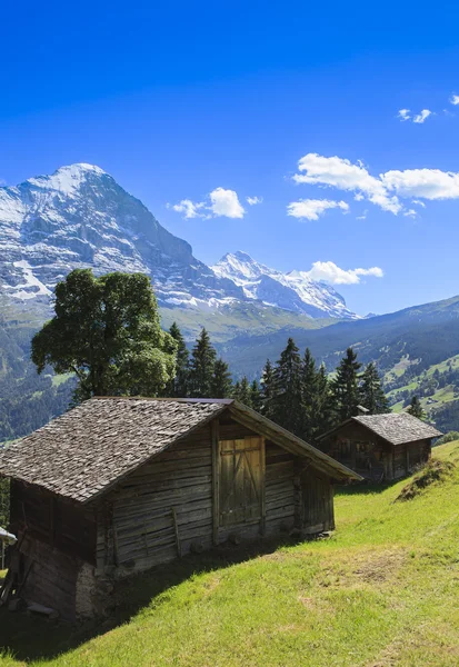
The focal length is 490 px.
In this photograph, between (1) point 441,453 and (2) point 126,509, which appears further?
(1) point 441,453

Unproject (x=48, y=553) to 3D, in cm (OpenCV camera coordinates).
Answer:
(-716, 867, 1930)

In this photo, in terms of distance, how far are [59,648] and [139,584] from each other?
115 inches

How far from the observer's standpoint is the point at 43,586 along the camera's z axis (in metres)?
19.1

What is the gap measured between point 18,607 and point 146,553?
22.1 feet

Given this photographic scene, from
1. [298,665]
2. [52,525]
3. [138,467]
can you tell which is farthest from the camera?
[52,525]

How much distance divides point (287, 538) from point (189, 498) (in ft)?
17.9

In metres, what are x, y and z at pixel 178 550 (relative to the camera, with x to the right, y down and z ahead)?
(-1.87, 7.96, 17.89)

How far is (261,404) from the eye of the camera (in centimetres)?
6806

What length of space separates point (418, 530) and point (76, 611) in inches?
521

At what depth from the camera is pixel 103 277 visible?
34.3 meters

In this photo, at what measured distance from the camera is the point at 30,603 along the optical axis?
63.3 ft

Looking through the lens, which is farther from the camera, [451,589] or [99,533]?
[99,533]

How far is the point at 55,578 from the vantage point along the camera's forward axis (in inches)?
728

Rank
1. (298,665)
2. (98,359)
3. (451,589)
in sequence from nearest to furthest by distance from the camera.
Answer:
(298,665)
(451,589)
(98,359)

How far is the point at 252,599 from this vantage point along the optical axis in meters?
13.8

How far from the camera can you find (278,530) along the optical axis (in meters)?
21.3

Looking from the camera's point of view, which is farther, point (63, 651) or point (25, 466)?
point (25, 466)

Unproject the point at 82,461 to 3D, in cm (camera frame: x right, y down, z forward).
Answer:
(-535, 468, 1781)

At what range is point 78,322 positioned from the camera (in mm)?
32594

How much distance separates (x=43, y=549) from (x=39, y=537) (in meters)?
0.52

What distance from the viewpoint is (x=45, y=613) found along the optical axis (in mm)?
17625

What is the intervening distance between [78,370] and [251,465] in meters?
18.4
